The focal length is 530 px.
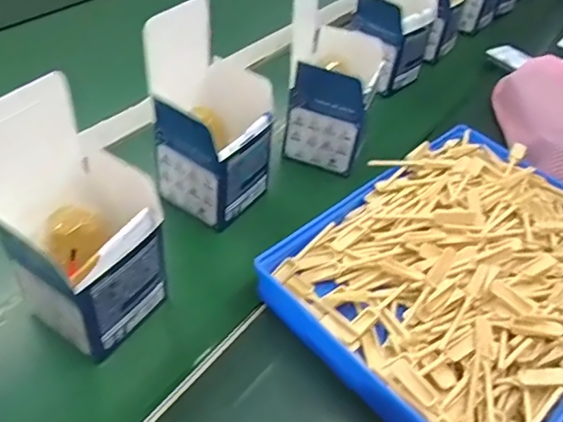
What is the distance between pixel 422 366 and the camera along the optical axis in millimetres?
396

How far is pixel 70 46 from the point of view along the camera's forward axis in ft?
2.969

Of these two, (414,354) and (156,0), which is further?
(156,0)

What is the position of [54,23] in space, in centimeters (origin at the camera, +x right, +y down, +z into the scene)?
(-38.5, -31.8, 88.2)

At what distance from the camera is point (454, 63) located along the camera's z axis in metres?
0.812

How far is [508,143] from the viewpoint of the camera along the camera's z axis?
2.136 feet

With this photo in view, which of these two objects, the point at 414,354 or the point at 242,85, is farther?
the point at 242,85

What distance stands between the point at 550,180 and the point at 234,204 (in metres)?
0.320

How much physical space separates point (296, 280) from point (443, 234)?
13.3cm

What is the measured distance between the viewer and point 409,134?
0.820 m

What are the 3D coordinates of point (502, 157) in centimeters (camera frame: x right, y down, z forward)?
(23.4, -5.7, 56.2)

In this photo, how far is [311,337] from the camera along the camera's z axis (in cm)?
41.5

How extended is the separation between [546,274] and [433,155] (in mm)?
156

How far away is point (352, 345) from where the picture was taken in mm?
416

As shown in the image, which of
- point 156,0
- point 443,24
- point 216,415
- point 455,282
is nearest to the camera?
point 216,415

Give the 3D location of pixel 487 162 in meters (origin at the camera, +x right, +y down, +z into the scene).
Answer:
(0.212, -0.050, 0.548)

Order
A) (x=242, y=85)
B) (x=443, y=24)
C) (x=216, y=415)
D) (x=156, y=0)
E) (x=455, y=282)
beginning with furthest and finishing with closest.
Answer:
(x=156, y=0), (x=443, y=24), (x=242, y=85), (x=455, y=282), (x=216, y=415)

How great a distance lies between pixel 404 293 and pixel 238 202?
0.569 feet

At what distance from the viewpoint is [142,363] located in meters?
0.461

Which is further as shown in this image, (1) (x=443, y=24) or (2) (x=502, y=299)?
(1) (x=443, y=24)

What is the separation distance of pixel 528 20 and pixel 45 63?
2.756ft

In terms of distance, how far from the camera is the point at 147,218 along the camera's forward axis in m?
0.388

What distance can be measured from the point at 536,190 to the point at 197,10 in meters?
0.373
